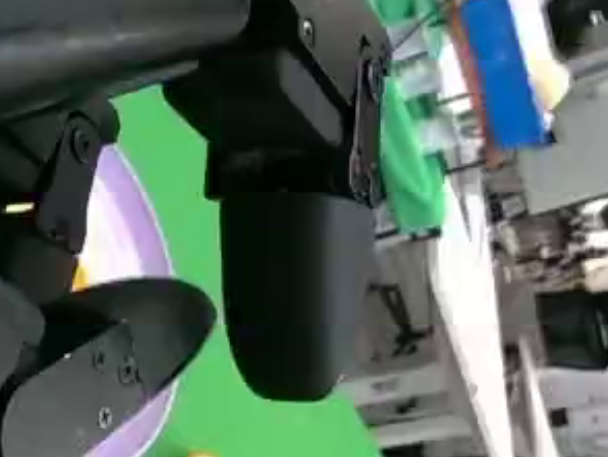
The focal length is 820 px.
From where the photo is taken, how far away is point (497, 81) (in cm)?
118.4

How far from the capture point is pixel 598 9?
229.71 inches

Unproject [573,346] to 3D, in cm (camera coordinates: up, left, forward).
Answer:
(-49.0, -110.8, 339.2)

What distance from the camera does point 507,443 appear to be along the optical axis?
1519 millimetres

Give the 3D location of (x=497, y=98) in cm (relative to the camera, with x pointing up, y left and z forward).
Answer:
(18.6, -27.5, 118.9)

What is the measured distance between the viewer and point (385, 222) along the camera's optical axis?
1.195 m

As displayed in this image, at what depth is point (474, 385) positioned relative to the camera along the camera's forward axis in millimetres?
1328

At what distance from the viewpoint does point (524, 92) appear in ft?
3.850

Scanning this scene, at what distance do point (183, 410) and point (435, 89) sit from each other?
2.478 feet

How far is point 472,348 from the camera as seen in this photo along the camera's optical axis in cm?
140.1

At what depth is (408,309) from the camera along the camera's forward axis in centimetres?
391.9

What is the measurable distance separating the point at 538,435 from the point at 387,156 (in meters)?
1.599

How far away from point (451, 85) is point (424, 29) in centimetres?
9.8

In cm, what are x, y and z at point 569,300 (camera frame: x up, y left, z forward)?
(-30.2, -108.9, 339.4)

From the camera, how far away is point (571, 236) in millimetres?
5132
